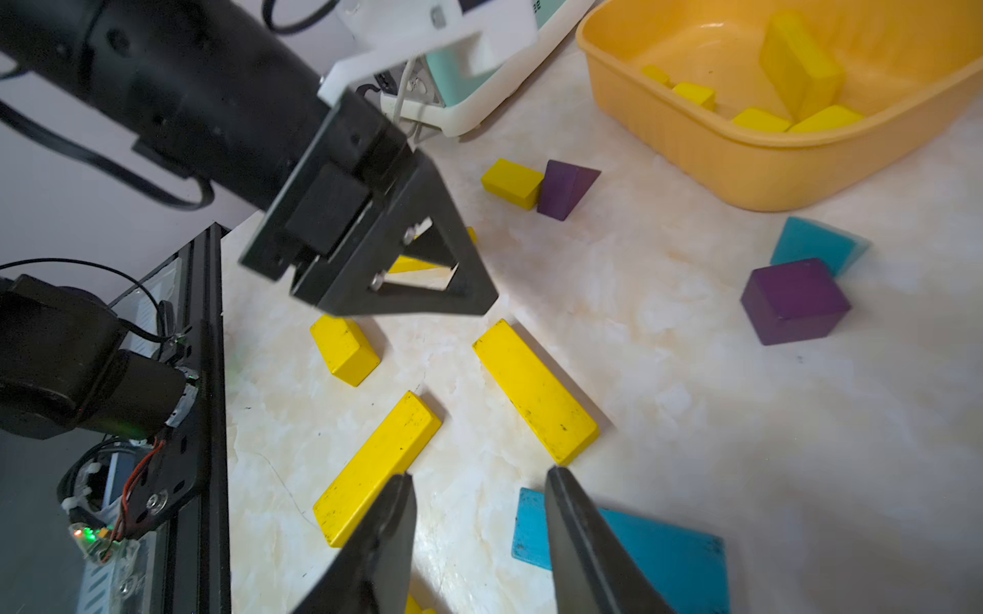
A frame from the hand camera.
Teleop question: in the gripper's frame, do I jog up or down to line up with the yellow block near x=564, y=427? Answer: down
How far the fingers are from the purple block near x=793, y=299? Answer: 18 cm
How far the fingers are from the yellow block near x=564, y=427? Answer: 11 cm
